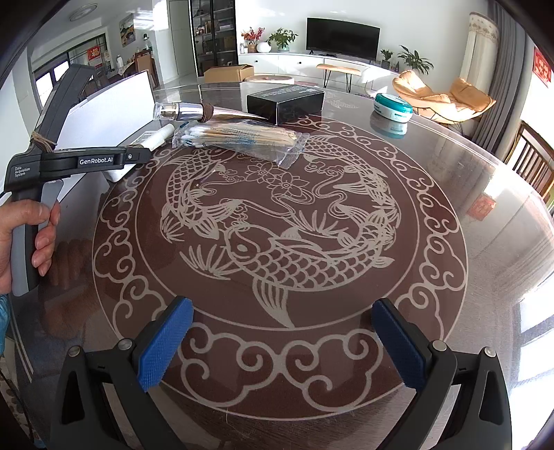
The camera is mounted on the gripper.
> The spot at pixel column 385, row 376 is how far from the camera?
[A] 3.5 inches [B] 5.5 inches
A
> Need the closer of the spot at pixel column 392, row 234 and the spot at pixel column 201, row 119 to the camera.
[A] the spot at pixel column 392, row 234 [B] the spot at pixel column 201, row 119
A
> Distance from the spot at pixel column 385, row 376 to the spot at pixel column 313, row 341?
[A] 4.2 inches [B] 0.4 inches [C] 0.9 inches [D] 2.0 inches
D
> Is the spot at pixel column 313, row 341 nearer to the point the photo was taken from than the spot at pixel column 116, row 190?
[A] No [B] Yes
B
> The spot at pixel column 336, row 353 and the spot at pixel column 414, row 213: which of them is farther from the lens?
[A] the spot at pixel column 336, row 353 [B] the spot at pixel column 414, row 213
B
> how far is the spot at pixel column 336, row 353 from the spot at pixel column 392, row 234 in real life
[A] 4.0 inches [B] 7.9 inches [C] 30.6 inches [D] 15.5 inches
A
